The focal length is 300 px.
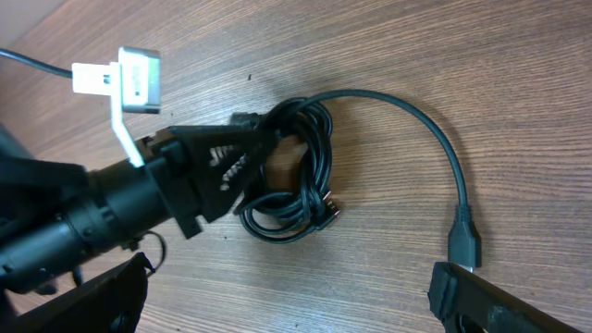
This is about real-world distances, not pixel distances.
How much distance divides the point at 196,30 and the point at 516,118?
13.42 inches

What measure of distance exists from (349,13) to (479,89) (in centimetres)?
12.7

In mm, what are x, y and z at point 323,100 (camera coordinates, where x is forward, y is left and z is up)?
(274, -28, 60)

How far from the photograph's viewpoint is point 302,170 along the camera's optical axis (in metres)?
0.27

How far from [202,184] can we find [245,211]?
86mm

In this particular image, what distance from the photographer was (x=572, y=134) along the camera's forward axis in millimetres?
188

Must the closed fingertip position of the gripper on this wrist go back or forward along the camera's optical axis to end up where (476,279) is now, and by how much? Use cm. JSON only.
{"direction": "back", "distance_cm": 1.7}

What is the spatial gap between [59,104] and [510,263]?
68.4 centimetres

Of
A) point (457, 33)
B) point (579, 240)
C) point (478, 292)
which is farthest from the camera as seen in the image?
point (457, 33)

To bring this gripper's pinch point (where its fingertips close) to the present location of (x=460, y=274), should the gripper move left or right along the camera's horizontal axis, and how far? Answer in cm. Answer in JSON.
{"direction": "right", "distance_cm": 4.7}

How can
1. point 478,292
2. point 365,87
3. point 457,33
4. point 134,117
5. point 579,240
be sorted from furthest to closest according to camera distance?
point 134,117, point 365,87, point 457,33, point 579,240, point 478,292

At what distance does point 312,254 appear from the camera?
0.28 meters

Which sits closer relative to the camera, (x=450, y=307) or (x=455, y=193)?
(x=450, y=307)

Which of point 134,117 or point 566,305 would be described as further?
point 134,117

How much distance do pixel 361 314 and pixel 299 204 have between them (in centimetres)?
10.7

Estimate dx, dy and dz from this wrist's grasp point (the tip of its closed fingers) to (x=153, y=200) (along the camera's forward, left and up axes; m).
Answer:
(0.114, 0.097, 0.011)

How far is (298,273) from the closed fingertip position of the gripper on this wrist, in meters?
0.20

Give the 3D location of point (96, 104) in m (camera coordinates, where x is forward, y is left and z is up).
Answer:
(0.474, 0.313, 0.097)

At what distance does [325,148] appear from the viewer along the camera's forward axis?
0.849ft

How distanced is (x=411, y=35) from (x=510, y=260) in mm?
180

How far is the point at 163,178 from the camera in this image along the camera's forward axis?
7.73 inches

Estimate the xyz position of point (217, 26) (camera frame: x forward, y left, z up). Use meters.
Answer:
(0.345, 0.087, 0.161)

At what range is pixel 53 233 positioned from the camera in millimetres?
188

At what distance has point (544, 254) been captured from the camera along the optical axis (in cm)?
19.3

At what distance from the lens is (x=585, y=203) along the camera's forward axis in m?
0.18

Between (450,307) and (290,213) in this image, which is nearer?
(450,307)

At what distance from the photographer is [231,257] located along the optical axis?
1.066 feet
